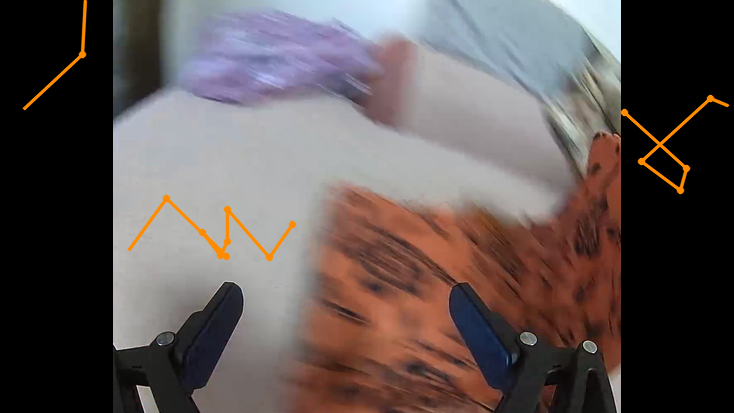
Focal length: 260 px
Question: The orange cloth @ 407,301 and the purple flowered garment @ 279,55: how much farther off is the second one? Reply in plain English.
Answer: About 264 millimeters further away.

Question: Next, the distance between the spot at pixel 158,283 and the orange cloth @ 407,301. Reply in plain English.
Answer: Roughly 217 millimeters in a straight line.

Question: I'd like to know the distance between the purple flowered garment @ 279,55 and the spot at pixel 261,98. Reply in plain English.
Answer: About 106 millimeters apart.

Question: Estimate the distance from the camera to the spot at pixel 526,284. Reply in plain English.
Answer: 257 millimeters from the camera.

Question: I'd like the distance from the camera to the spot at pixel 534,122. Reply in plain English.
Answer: The camera is 554 millimeters from the spot at pixel 534,122.

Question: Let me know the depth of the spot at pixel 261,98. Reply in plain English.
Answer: I'd say 477 millimeters.

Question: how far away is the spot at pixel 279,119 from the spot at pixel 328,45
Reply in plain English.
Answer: Around 248 millimeters, point to point.

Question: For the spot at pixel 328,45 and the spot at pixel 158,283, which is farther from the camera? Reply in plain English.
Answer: the spot at pixel 328,45

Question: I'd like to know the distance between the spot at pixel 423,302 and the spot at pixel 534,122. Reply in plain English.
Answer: Somewhere around 618 millimeters.

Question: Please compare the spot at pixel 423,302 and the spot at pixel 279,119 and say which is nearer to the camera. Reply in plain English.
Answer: The closer one is the spot at pixel 423,302.

